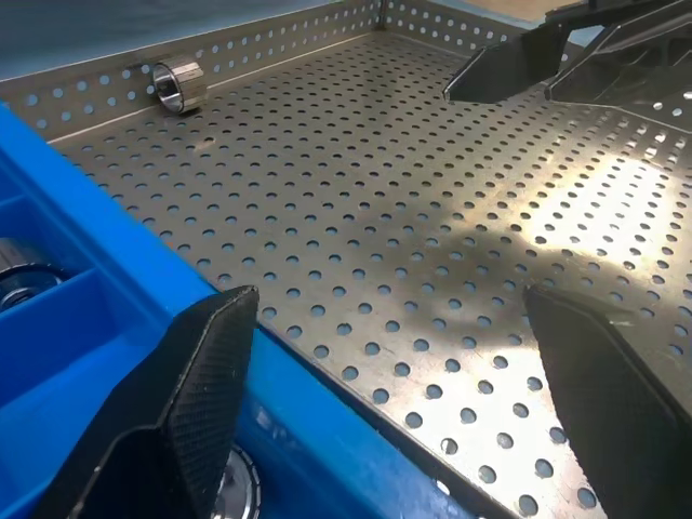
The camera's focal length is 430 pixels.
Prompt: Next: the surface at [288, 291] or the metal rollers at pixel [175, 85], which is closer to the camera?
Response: surface at [288, 291]

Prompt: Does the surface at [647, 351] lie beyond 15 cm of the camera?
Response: Nope.

